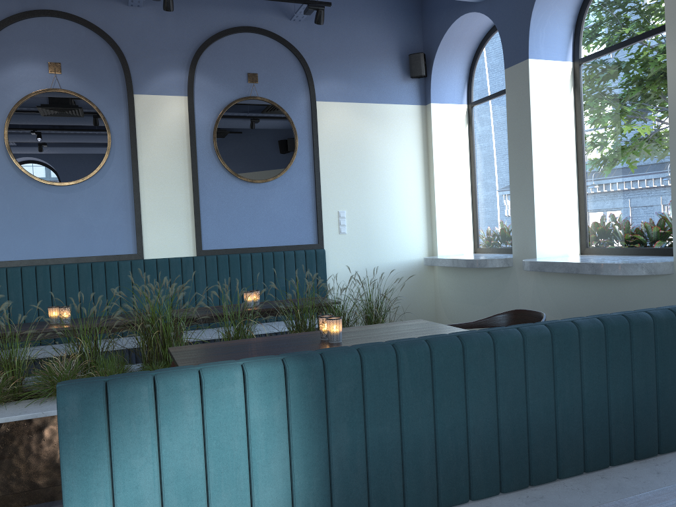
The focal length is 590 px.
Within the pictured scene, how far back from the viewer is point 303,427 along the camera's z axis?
1.56 meters

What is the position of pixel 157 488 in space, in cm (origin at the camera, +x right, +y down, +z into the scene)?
(-44, 57, 142)

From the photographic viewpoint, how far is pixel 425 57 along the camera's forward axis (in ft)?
21.0

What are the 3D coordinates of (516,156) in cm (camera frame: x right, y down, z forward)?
(157, -85, 514)

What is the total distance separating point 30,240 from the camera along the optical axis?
512cm

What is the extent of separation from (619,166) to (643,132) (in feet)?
1.08

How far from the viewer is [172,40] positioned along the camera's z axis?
18.2 ft

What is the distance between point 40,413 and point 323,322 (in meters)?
1.47

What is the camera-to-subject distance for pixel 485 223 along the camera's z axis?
6.45 m

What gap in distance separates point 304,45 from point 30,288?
3.50 meters

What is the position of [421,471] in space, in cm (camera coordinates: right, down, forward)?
(24, 63, 169)

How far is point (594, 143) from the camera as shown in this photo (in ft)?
16.2

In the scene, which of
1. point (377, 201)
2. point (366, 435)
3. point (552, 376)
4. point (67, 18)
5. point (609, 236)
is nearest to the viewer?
point (366, 435)

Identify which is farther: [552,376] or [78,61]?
[78,61]

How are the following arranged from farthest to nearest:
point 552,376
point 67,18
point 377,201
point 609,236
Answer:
point 377,201 > point 67,18 > point 609,236 > point 552,376

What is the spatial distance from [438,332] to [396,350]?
1.35m

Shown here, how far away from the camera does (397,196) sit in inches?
252

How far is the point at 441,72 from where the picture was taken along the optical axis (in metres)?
6.41

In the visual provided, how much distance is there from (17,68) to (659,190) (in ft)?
17.6

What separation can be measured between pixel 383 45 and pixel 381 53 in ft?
0.32

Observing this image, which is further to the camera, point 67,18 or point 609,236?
point 67,18

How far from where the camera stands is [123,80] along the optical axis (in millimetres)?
5383

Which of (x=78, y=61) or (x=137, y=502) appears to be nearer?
(x=137, y=502)
